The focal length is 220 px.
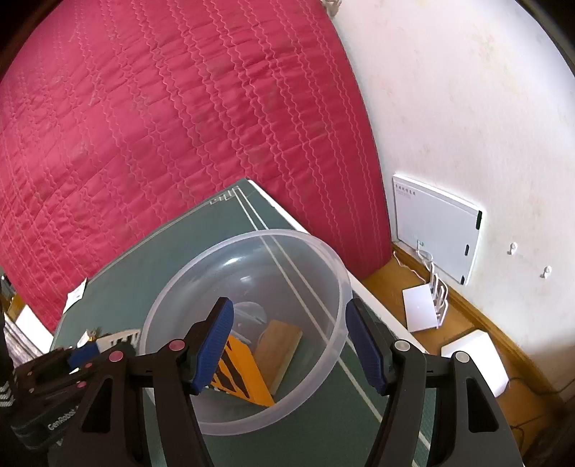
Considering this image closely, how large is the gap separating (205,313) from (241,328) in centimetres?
6.3

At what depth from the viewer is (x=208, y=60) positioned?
43.4 cm

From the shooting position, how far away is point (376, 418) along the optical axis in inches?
4.14

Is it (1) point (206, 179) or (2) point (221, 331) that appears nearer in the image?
(2) point (221, 331)

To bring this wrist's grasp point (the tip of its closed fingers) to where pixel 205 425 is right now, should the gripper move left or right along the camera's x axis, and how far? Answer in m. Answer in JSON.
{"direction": "left", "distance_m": 0.057}

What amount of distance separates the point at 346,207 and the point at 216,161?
487mm

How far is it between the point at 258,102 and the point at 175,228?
16.59 inches

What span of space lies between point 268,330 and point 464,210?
666mm

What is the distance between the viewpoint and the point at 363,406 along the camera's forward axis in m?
0.116

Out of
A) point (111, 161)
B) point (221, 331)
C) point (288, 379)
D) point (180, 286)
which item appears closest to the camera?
point (221, 331)

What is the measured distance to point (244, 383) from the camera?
0.402 feet

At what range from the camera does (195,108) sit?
1.609 ft

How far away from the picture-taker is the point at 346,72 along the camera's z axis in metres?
0.575

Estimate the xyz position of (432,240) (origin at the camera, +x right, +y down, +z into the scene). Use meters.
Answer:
(0.549, -0.014, 0.720)

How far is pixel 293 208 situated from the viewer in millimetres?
721

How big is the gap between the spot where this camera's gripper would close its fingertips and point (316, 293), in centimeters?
8.7

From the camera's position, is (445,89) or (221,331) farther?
(445,89)

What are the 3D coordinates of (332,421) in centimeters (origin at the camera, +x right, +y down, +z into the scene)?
(3.0, 12.3, 11.4)

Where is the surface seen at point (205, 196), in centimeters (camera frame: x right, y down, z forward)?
(-24.3, -13.9, 61.3)

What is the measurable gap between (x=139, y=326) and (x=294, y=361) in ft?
0.821

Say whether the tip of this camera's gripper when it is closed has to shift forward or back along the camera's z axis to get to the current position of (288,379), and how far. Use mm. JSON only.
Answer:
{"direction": "forward", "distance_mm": 20}

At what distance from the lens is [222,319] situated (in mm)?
99

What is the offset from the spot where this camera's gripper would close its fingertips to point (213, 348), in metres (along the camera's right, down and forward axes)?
(-0.033, 0.008, -0.046)

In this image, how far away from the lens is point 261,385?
0.435 ft

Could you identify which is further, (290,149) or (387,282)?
(387,282)

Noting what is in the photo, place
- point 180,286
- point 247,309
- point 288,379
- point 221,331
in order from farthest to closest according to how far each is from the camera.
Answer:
1. point 180,286
2. point 247,309
3. point 288,379
4. point 221,331

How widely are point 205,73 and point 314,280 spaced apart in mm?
617
